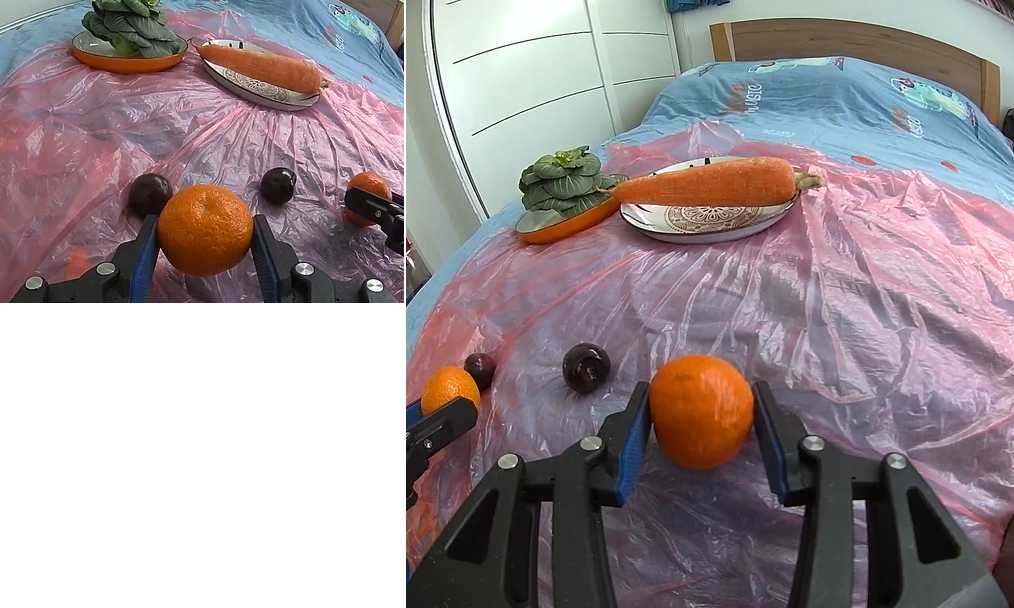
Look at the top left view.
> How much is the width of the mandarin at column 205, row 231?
Around 4.2 centimeters
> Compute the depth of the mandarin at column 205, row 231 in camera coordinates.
Around 9.7 centimeters
